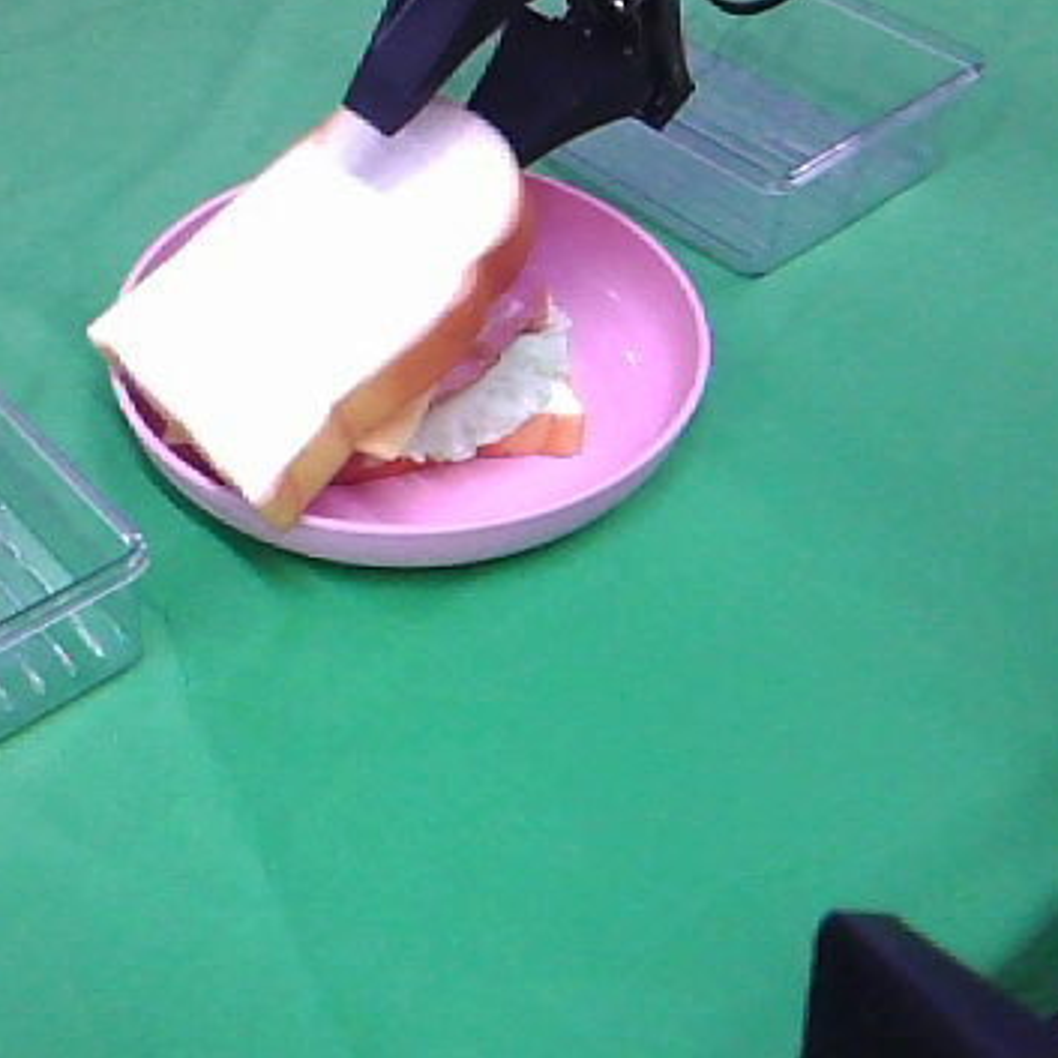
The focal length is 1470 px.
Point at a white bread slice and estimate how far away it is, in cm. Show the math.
Pixel: (331, 295)
Endpoints: (187, 428), (495, 134)
Size in the image = sqrt((495 - 187)**2 + (428 - 134)**2) = 426 px
Physical size ~ 13.0 cm
Depth = focal length * physical size / size in the image = 1470 * 13.0 / 426 = 44.9 cm
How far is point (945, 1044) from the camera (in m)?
0.095
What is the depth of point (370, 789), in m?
0.431
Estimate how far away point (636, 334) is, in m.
0.543
